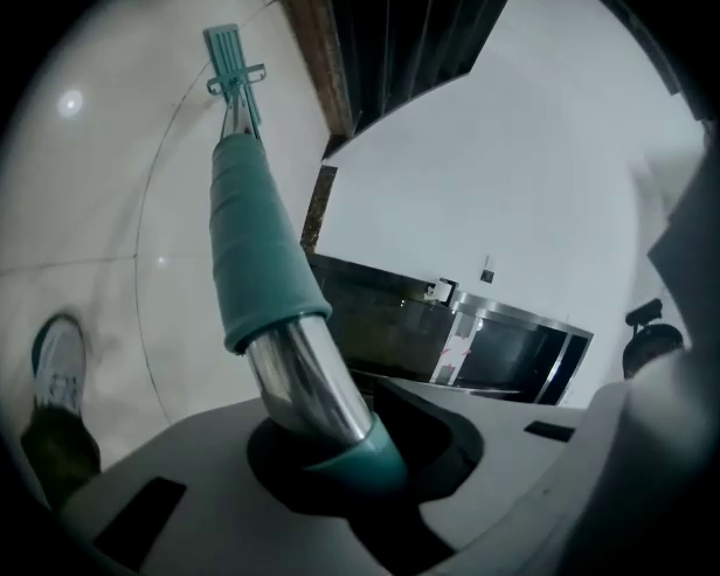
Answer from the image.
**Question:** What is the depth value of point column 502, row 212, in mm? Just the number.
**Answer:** 717

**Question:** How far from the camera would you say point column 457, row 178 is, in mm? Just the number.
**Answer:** 718

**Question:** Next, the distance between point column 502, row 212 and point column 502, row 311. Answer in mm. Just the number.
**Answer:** 539

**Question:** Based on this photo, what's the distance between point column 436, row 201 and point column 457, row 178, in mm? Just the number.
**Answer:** 174

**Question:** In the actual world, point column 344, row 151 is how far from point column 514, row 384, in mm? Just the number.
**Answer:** 1835

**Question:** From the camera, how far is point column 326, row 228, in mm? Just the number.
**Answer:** 837

